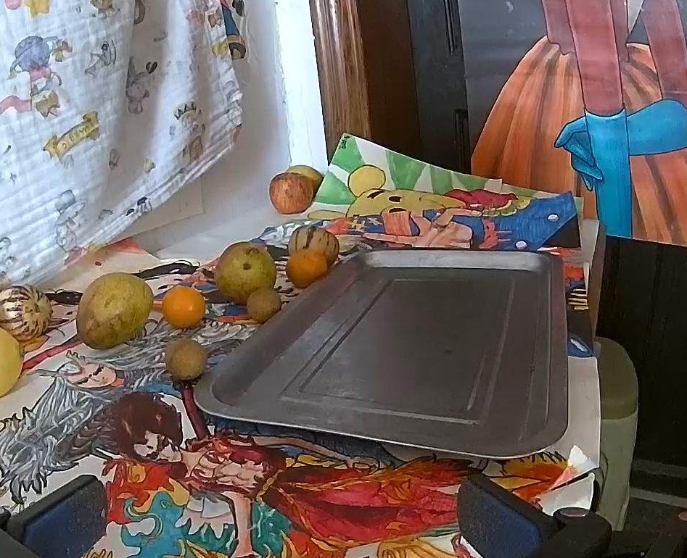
230 mm — is the surface at column 50, row 135 closer than that to the camera?
Answer: No
Need to know if the surface at column 639, row 206 is further from the camera than the surface at column 237, row 338.
Answer: Yes
Which object has the greater depth, the surface at column 353, row 201 or the surface at column 33, row 192? Answer in a sentence.
Answer: In this photo, of the surface at column 353, row 201 and the surface at column 33, row 192, the more distant one is the surface at column 353, row 201.
How far is the surface at column 59, row 513 from me, looking through this camera? Answer in a sentence.
Answer: Looking through the camera, the surface at column 59, row 513 is about 88 mm away.
